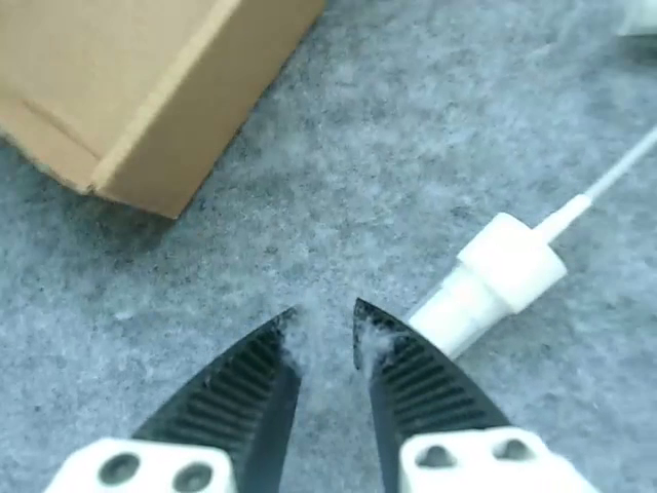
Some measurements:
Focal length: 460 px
Prompt: What's the 3D distance the surface at (467, 72) to the surface at (346, 49), in mm? Answer in JSON.
Response: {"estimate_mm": 38}

Prompt: Tell me how far into the scene the surface at (479, 406) sits, measured from the camera. Use mm. Answer in JSON.
Response: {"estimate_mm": 89}

Prompt: Tell me the distance from the camera to the surface at (285, 124). Use mm. Answer in JSON.
Response: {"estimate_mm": 148}

Prompt: How far away does the surface at (649, 368) sit from the point where this was shot, in mm? Answer in JSON.
Response: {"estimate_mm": 125}

Prompt: The surface at (403, 255): more than 300 mm from the lens or not? Answer in JSON.
Response: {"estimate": false}

Prompt: Give me the range from the camera to the surface at (346, 49). Use mm. Answer in JSON.
Response: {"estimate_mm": 147}

Prompt: How far from the surface at (285, 124) is the surface at (649, 368), in mm? Answer in JSON.
Response: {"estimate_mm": 125}

